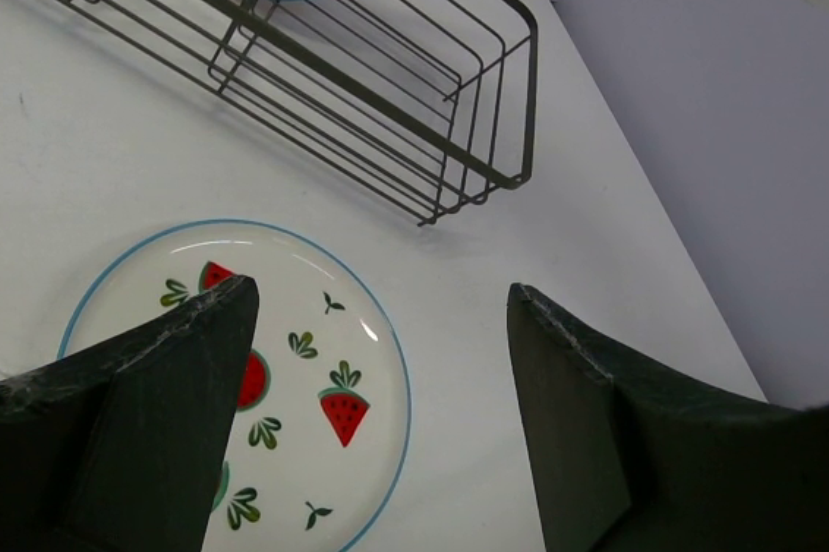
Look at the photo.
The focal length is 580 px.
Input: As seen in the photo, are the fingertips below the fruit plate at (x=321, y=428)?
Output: no
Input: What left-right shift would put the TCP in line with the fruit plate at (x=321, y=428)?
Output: 1.7 inches left
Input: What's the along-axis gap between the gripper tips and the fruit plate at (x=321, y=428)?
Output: 1.7 inches
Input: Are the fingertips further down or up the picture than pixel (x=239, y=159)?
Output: down
